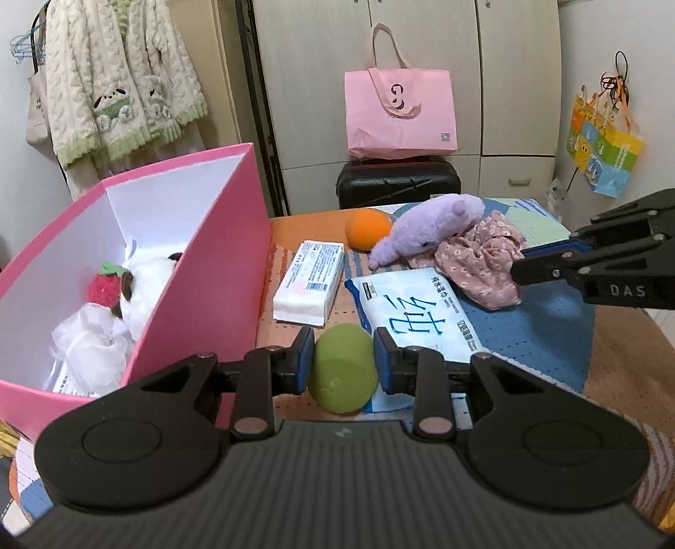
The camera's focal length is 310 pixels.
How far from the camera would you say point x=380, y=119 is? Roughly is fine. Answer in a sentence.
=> The distance from the camera to point x=380, y=119 is 81 centimetres.
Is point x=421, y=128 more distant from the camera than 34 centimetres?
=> yes
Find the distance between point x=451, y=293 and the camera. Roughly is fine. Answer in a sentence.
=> The photo places point x=451, y=293 at a depth of 22 centimetres.
